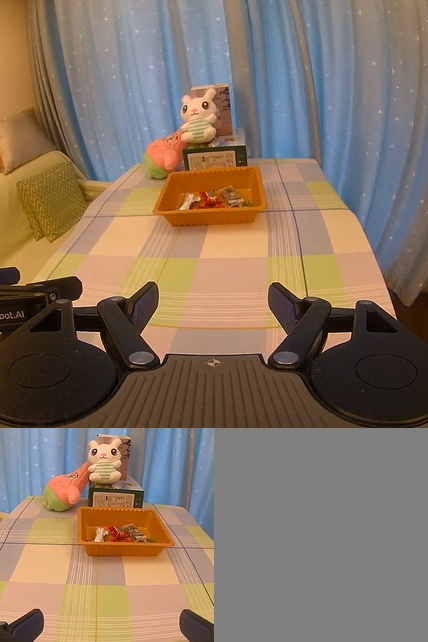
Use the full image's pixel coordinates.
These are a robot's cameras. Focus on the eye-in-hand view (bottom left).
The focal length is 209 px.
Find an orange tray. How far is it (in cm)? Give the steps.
Position in the image: (125, 548)
Edge pixels: (77, 531), (169, 532)
Span in the image = √((169 − 77)² + (532 − 531)²) = 92 px
True span ≈ 27.6 cm
Depth = focal length × true span / span in the image = 209 × 27.6 / 92 = 62.7 cm
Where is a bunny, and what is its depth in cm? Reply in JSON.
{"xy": [105, 462], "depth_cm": 70.2}
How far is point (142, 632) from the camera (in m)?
0.401
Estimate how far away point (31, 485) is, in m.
1.142
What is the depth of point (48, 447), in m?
0.965
